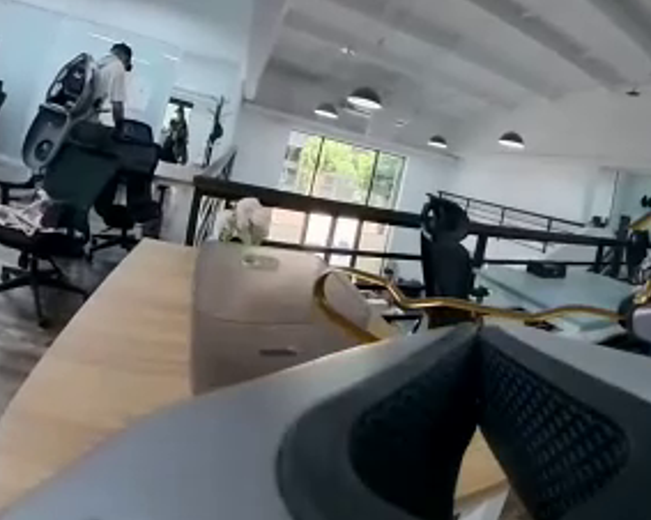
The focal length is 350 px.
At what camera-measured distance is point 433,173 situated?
6040 mm

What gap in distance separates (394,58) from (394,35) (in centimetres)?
62.1

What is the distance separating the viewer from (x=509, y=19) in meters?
3.27

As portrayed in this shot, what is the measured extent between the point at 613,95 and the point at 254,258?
253.09 inches

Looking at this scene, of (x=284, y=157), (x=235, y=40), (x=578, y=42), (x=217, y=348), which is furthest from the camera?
(x=284, y=157)

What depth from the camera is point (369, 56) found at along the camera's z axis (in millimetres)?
5476

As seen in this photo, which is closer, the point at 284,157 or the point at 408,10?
the point at 408,10

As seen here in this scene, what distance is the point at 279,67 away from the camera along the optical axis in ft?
21.32

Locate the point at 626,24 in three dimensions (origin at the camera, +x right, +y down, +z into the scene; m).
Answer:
(3.211, -2.554, 2.234)

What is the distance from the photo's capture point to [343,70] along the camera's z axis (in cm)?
608.3

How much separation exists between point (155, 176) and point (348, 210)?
6.466 ft

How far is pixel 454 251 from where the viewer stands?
120.9cm

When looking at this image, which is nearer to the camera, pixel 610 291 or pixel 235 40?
pixel 610 291

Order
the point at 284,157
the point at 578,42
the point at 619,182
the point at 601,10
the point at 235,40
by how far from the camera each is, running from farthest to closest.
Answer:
the point at 284,157 > the point at 235,40 > the point at 619,182 > the point at 578,42 > the point at 601,10

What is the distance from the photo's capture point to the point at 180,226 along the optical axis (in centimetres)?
371.9

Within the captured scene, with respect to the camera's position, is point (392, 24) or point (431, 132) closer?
point (392, 24)

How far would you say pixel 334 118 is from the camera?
6269 millimetres

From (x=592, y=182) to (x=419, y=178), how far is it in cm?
315.2

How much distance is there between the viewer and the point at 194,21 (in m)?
5.40

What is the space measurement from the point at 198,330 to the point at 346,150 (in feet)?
20.47

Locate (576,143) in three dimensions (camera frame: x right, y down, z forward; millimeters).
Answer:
(4234, -1869, 4660)

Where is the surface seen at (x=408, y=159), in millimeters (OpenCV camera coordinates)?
(1474, -1838, 6201)

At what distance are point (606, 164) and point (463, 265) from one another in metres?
5.27
